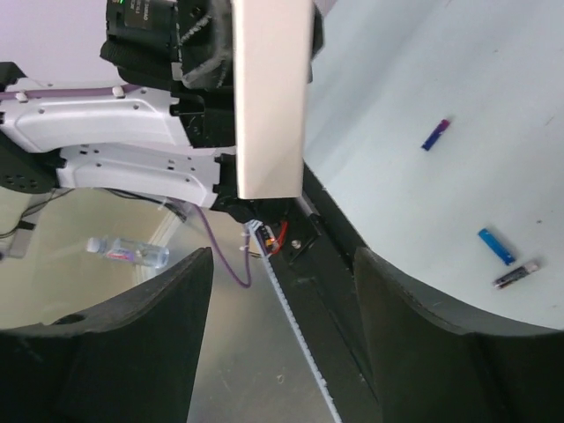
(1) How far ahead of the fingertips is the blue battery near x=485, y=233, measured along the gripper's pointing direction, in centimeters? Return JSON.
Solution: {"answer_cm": 12.8}
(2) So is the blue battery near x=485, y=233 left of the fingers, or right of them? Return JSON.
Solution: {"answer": "right"}
